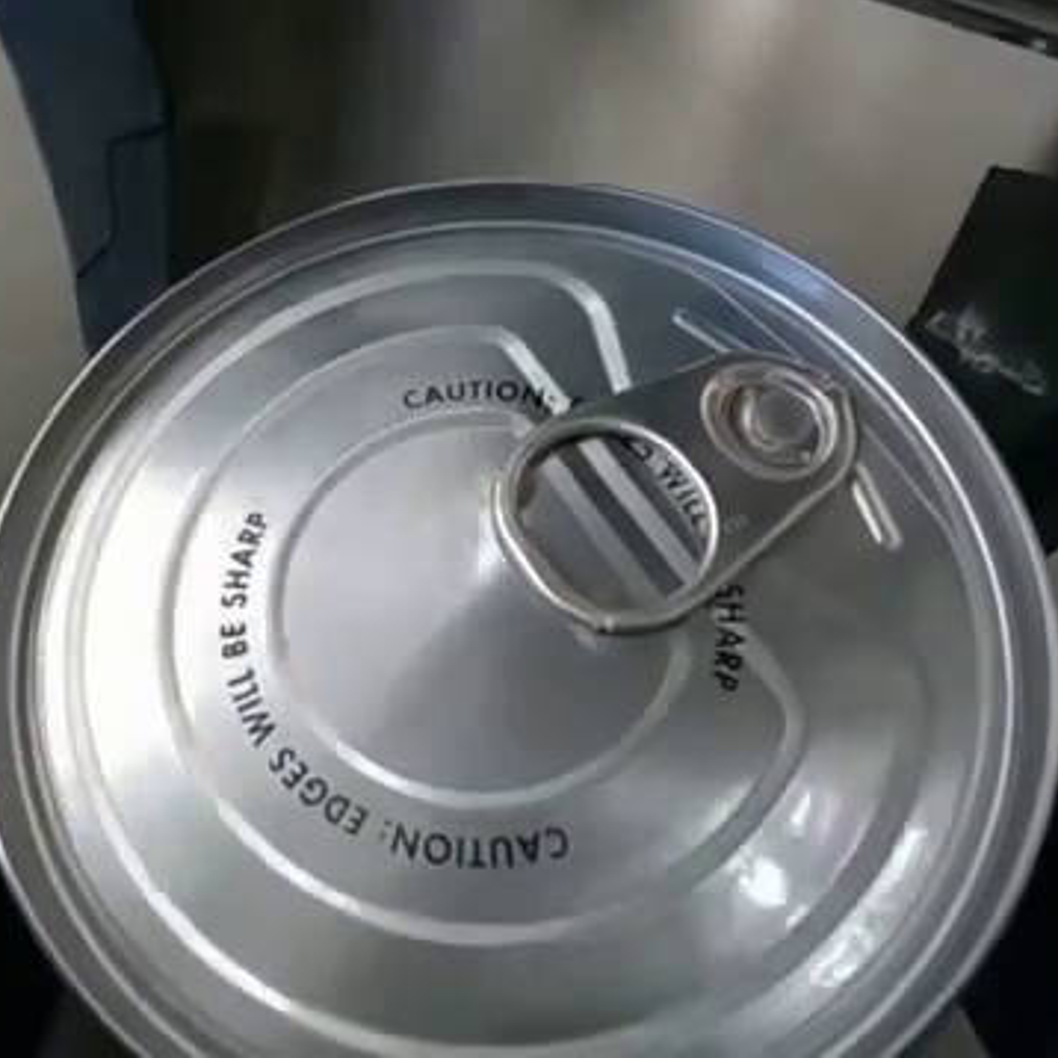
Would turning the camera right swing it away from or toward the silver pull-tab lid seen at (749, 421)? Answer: toward
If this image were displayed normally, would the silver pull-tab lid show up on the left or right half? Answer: right
